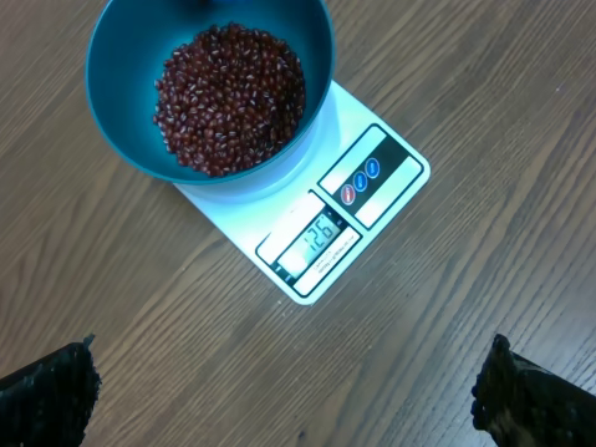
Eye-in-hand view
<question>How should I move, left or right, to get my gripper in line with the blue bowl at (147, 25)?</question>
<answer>I'd say left.</answer>
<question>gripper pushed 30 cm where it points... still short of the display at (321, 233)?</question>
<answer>No.</answer>
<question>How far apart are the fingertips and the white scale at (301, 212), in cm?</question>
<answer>23.0 cm, roughly.</answer>
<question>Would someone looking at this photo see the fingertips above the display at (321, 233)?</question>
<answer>No.</answer>
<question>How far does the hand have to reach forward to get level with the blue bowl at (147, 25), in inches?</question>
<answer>Estimated 10.5 in.</answer>
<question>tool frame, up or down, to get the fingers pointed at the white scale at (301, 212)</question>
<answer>It's down.</answer>
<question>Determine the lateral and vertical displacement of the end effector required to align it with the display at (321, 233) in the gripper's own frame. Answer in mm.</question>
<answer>Shift 22 mm to the right and 75 mm down.</answer>
